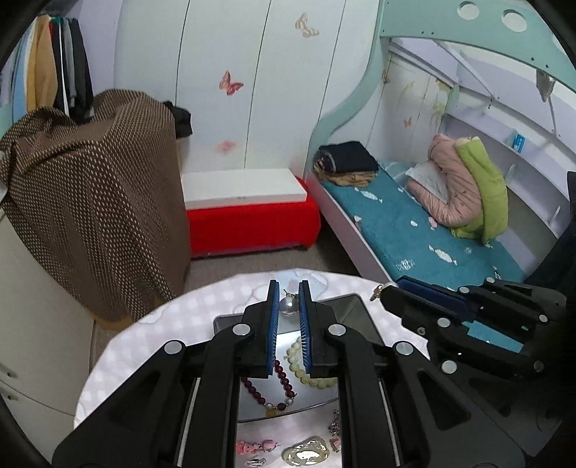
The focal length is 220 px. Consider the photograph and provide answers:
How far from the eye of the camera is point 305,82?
0.98 m

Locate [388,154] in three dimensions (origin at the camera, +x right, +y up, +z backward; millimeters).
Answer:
(727, 560, -1429)

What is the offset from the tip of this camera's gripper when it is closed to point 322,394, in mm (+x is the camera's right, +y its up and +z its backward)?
(35, -133, -51)

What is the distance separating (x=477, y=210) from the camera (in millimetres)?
843

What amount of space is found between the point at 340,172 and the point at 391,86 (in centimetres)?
74.0

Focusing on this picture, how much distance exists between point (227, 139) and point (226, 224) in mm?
464

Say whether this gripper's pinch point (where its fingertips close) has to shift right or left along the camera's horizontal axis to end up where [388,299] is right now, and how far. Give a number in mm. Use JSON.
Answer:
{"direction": "right", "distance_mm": 62}

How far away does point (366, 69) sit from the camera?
979mm

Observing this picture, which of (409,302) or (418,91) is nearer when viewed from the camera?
(409,302)

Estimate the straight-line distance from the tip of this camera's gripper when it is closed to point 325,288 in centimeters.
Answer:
17.4

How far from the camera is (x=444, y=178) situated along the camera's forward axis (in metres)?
1.02

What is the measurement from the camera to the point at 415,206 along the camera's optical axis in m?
1.13

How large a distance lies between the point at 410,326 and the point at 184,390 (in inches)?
4.36

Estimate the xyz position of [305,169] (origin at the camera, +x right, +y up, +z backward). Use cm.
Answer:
(10.8, 38.4, -133.3)

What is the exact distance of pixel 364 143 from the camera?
1.32m

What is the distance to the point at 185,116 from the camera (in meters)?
0.80

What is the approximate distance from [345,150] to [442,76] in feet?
3.64

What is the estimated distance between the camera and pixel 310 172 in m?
1.28

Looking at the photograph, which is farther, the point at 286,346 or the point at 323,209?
the point at 323,209

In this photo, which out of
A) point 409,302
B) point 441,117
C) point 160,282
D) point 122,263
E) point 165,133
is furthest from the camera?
point 441,117

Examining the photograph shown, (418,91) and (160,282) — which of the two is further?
(418,91)

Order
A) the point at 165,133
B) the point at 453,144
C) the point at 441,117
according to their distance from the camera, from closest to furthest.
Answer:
the point at 165,133 < the point at 453,144 < the point at 441,117

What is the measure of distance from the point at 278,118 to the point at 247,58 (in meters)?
0.38

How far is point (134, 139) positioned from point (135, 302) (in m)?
0.45

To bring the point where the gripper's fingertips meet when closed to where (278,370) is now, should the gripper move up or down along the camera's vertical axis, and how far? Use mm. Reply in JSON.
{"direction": "down", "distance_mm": 108}

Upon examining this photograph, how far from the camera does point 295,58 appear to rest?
0.88 m

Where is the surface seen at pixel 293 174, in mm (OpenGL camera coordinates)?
(32, 357, -1349)
